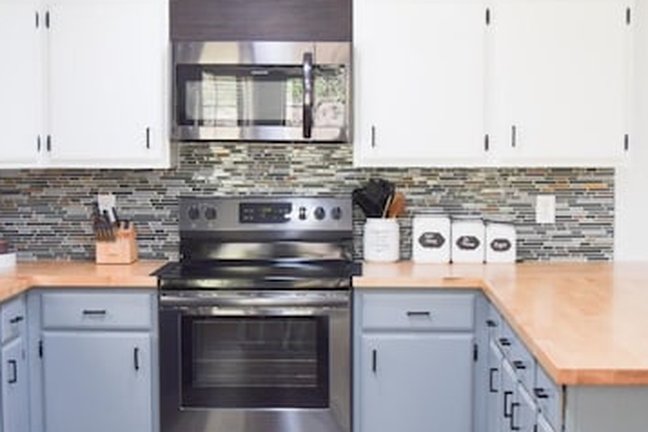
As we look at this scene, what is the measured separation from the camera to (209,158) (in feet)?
13.9

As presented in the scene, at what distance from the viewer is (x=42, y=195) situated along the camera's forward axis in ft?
14.0

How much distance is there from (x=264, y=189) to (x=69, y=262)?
890 mm

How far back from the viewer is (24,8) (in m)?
3.87

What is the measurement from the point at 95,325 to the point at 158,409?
40 cm

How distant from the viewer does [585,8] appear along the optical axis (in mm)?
3897

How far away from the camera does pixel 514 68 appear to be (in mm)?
3905

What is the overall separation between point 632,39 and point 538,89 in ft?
1.36

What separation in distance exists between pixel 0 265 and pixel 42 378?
1.68 feet

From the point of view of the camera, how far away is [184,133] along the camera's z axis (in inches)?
153

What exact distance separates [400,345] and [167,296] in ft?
2.92

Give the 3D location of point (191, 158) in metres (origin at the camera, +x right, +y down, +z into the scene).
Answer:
(-0.57, -0.25, 4.25)

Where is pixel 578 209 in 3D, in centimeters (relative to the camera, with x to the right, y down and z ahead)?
(107, -3, 423)

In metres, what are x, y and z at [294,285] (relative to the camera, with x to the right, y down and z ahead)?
(-0.11, 0.26, 3.68)

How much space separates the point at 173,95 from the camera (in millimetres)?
3896

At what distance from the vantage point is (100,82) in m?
3.93

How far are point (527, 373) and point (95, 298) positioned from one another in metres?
1.73

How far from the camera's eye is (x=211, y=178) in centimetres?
425
